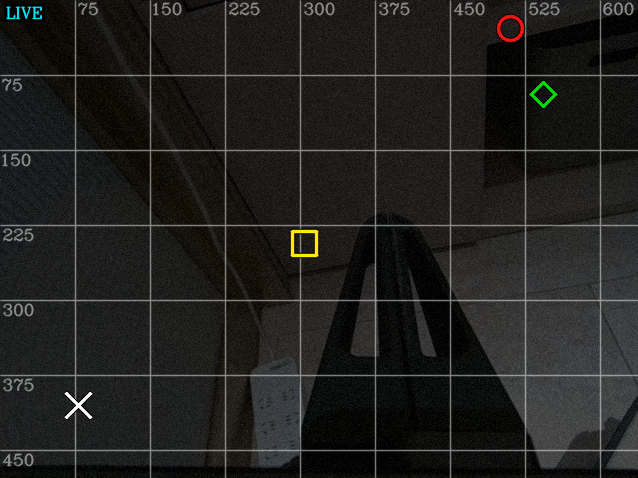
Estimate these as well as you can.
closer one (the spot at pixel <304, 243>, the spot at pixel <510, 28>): the spot at pixel <510, 28>
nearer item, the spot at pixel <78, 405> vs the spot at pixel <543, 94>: the spot at pixel <78, 405>
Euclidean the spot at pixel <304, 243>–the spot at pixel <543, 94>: 51.2 cm
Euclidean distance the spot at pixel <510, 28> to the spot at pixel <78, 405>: 66.8 cm
